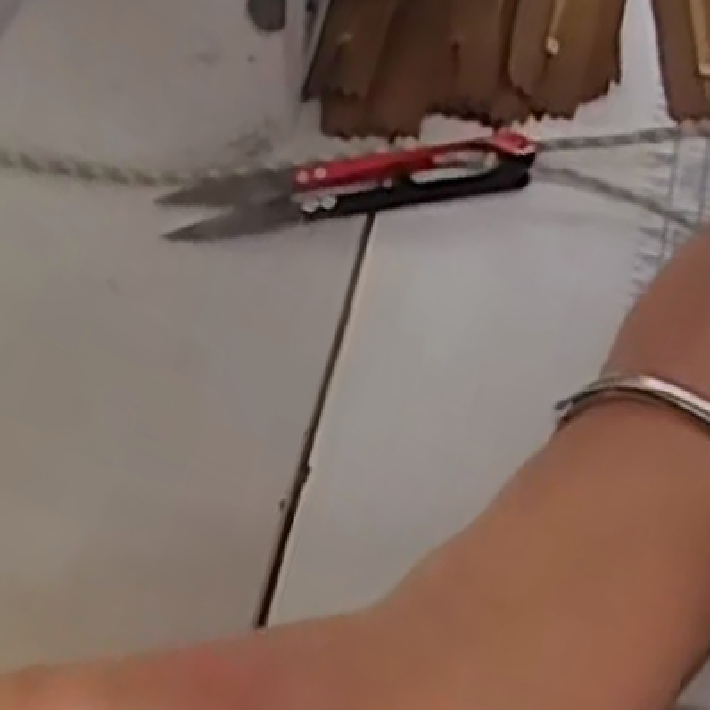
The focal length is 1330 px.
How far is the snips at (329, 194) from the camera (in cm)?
37.9
